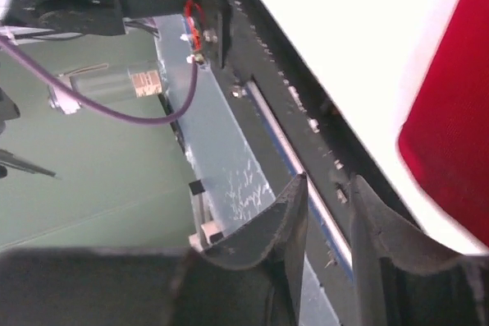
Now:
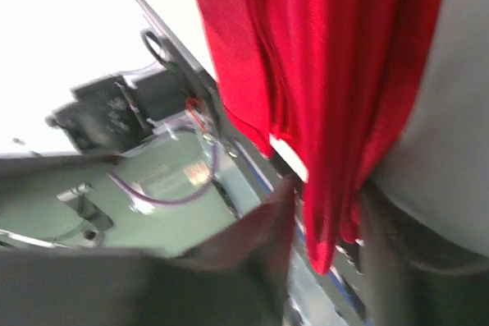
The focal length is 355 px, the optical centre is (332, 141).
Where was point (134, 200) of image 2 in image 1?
[58, 95]
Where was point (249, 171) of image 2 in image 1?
[260, 126]
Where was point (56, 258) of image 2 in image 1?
on the gripper
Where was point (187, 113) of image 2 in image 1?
[178, 18]
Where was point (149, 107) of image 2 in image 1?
out of view
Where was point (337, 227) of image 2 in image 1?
moved
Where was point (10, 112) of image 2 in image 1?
out of view
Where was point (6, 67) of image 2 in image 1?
out of view
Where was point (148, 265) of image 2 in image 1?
on the gripper
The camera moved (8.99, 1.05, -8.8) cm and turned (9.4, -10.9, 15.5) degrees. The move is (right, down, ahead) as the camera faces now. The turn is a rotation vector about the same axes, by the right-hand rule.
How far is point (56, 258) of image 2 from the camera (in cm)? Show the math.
Same point in image 1: it moves with the camera, so can't triangulate
Depth by eye: about 3.3 cm
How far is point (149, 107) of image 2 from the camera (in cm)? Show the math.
Same point in image 1: out of view, so can't triangulate
Depth by eye: about 43.5 cm
